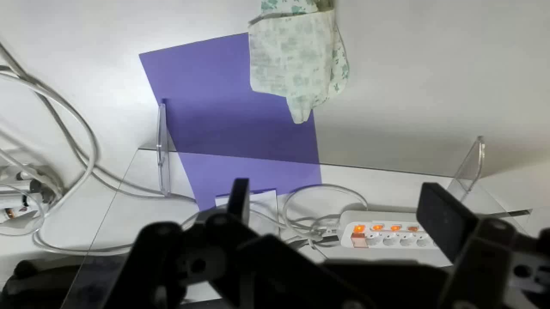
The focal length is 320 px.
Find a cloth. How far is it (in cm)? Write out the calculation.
Position in the image: (298, 60)
Edge pixels: (250, 62), (346, 59)
Span in pixels = sqrt((346 - 250)^2 + (62 - 59)^2) = 96 px
True span: about 15.8 cm
Distance = focal length * true span / span in pixels = 320 * 15.8 / 96 = 52.7 cm
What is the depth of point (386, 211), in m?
0.71
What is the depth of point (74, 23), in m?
0.45
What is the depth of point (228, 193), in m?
0.64
